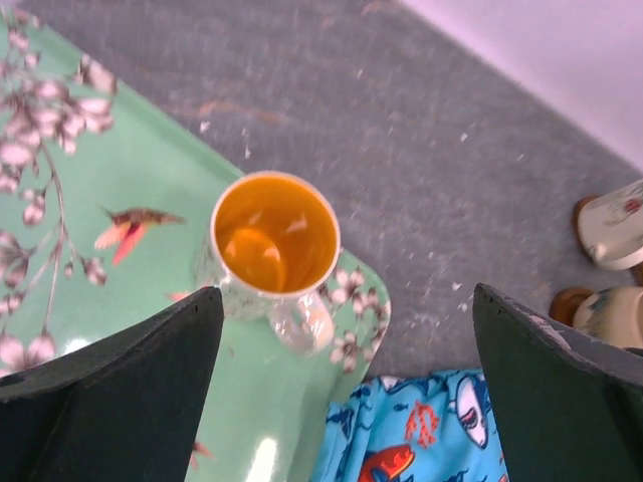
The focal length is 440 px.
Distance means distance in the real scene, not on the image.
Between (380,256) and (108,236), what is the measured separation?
0.831 feet

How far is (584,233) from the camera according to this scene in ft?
1.840

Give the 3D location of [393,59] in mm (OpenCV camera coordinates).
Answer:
(92, -231, 546)

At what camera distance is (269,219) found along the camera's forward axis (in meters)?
0.371

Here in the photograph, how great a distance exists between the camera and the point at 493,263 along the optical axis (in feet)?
1.672

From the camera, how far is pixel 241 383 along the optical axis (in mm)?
366

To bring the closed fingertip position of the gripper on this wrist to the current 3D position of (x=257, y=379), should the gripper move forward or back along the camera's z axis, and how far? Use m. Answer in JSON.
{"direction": "forward", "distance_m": 0.223}

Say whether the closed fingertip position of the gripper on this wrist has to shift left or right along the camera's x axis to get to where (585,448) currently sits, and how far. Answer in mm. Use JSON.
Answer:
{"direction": "right", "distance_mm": 39}

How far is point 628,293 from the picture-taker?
0.453 metres

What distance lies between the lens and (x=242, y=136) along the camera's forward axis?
1.438ft

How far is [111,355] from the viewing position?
0.297 feet

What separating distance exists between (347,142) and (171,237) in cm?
21.6

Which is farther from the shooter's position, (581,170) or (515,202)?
(581,170)

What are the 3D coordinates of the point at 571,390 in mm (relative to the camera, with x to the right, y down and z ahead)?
(47, 28, 79)

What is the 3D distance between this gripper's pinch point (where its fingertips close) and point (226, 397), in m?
0.251

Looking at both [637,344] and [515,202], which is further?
[515,202]

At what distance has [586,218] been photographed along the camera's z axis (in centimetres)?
56.3

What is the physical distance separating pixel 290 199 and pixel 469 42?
0.448 metres

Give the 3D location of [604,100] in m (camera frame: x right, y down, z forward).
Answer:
(0.433, -0.215, 0.632)

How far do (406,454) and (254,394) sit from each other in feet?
0.460

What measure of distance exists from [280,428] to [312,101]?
0.333 metres

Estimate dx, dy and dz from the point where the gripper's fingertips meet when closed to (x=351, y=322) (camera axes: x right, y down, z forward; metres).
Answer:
(0.021, 0.060, 0.268)

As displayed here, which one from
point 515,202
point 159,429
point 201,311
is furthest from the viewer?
point 515,202

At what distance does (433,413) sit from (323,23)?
45.0 cm

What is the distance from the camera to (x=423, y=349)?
44.2cm

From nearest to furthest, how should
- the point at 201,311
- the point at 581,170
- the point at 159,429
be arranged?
1. the point at 159,429
2. the point at 201,311
3. the point at 581,170
